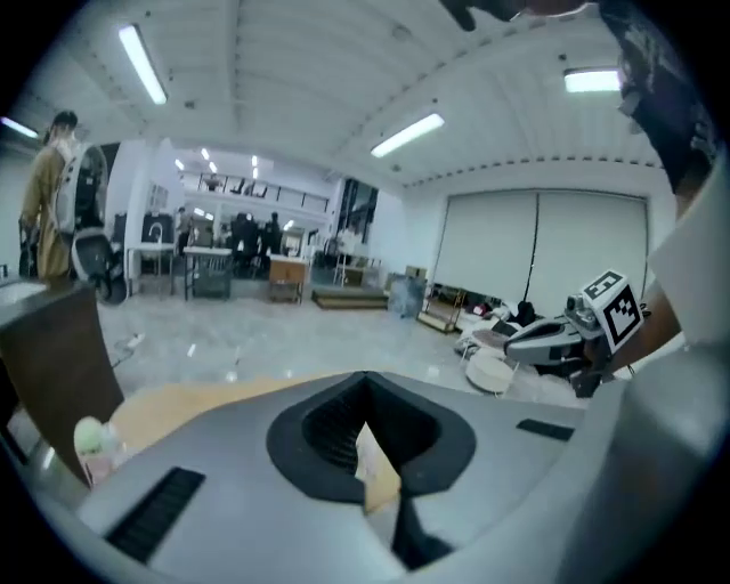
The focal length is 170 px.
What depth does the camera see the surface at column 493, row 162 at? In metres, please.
It's 2.05 meters away.
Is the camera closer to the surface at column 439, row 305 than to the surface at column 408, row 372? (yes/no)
No
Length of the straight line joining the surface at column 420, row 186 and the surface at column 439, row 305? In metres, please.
About 2.77 meters apart.
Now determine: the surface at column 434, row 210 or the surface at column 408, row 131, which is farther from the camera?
That's the surface at column 434, row 210.
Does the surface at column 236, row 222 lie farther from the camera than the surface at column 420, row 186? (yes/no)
No
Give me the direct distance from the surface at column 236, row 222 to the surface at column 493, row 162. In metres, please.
They're about 4.71 meters apart.
